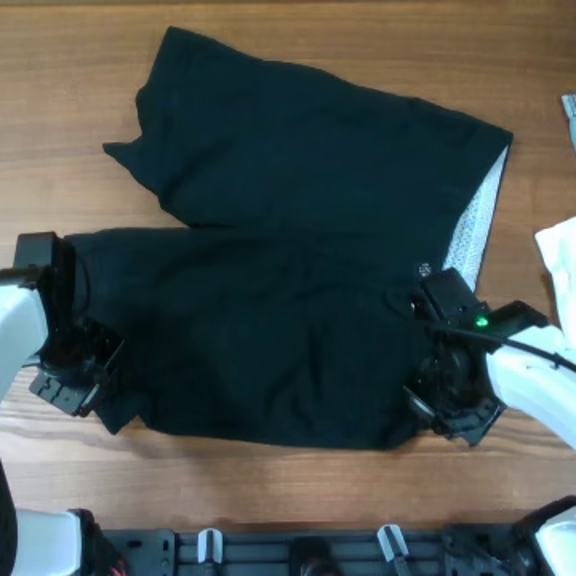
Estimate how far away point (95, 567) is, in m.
0.712
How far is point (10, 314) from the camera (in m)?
0.579
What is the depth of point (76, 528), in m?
0.671
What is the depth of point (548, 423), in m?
0.571
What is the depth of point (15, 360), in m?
0.575
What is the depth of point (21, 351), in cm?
59.0
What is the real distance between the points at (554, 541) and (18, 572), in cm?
45.3
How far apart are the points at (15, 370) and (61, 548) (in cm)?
17.8
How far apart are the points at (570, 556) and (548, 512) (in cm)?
6.9
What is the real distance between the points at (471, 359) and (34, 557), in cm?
39.9
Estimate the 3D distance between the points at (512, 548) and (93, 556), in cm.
40.6
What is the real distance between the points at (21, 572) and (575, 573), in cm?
46.3
